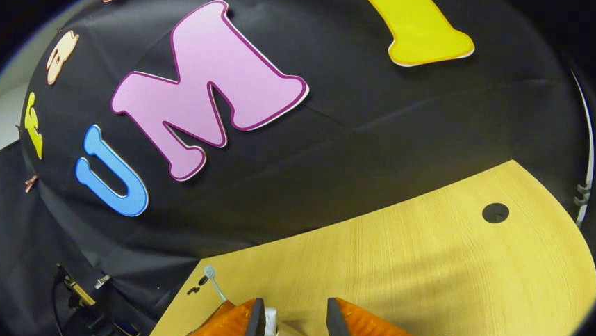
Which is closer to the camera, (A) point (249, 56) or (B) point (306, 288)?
(A) point (249, 56)

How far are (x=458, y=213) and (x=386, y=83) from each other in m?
0.29

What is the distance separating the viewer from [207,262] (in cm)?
74.5

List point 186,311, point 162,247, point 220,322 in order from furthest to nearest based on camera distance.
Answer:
point 162,247 → point 186,311 → point 220,322

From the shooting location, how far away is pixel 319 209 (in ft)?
1.61

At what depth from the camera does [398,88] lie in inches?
12.35

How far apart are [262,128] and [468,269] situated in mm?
423

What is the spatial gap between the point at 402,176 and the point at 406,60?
0.25m

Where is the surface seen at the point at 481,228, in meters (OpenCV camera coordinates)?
(0.307, 0.096, 0.265)

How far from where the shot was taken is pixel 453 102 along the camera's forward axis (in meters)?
0.30

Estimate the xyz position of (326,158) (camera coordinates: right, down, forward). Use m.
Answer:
(0.051, -0.021, 0.407)

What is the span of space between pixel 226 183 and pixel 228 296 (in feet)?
1.13

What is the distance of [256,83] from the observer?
1.114 ft

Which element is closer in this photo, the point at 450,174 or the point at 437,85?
the point at 437,85

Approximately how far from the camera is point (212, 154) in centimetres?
42.4

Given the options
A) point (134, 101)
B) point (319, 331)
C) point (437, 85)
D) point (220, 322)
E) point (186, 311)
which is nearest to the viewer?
point (220, 322)

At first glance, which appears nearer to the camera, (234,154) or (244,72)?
(244,72)

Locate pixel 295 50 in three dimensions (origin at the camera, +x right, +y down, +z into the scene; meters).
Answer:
(-0.002, -0.209, 0.304)

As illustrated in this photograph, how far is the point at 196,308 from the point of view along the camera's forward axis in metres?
0.49

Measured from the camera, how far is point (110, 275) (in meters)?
0.67

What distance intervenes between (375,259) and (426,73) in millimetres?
377

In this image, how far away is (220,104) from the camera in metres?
0.36

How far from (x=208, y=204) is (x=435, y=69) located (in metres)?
0.58
